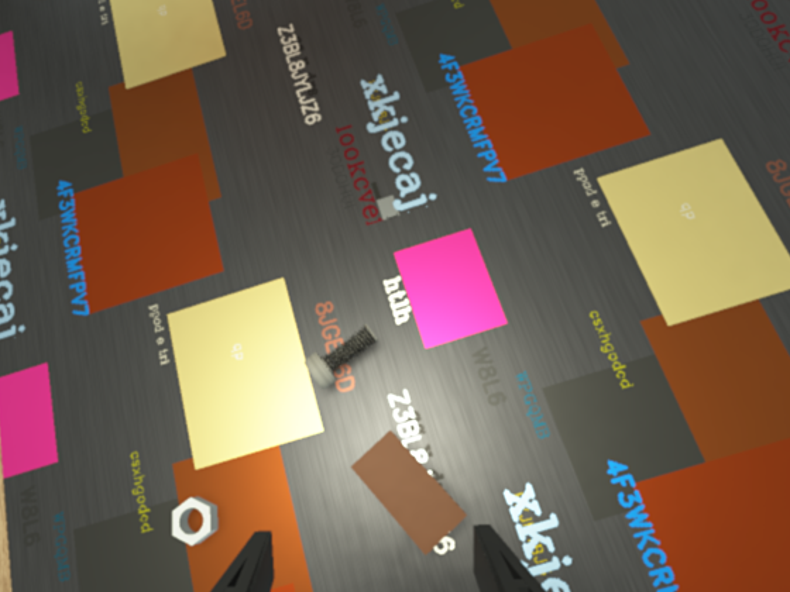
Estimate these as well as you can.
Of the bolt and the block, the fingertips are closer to the block.
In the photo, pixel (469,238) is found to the right of the gripper.
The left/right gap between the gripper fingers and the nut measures 93 millimeters to the left.
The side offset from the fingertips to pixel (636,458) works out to 128 millimeters to the right.
